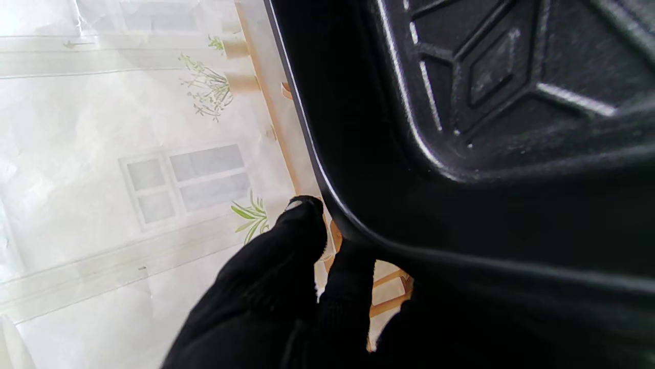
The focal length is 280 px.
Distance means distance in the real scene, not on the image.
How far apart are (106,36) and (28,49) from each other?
3.29 inches

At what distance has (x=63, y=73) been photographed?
33.7 cm

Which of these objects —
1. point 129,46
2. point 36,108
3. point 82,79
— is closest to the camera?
point 36,108

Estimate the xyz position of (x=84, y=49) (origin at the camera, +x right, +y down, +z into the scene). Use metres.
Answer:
(-0.301, -0.185, 0.350)

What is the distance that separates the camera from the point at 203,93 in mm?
412

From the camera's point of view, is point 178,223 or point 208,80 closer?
point 178,223

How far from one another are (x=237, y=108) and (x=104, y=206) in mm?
221

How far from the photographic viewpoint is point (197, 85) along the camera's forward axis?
0.409 meters

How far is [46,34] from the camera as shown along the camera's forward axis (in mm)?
334

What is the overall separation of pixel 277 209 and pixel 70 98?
0.968ft

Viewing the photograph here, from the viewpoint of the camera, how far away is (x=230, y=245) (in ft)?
1.326

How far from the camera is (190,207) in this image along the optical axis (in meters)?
0.383

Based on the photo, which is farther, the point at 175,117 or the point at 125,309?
the point at 175,117

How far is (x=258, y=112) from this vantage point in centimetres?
44.8

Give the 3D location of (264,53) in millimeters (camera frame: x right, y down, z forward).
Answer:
(-96, -240, 468)

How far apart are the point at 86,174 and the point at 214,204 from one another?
15.0 centimetres

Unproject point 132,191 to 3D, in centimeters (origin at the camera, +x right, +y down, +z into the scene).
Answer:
(-24.0, -0.5, 35.4)

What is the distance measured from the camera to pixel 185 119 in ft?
1.294

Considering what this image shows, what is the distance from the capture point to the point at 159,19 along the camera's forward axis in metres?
0.398

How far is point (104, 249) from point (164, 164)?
0.408ft

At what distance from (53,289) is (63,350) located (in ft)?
0.230

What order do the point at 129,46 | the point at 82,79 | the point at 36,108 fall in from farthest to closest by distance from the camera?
1. the point at 129,46
2. the point at 82,79
3. the point at 36,108

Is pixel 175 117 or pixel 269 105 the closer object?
pixel 175 117
